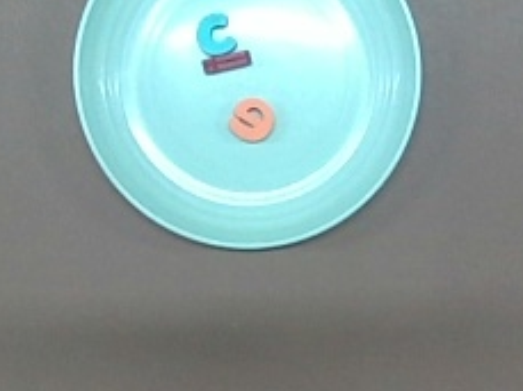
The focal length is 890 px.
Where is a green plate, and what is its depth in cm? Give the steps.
Position in the image: (320, 163)
Endpoints: (74, 73), (421, 73)
Size in the image = 421 − 74 = 347 px
Physical size ≈ 19.8 cm
Depth = focal length × physical size / size in the image = 890 × 19.8 / 347 = 50.8 cm
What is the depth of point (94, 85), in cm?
50.9
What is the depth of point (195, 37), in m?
0.52
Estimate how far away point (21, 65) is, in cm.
52.7
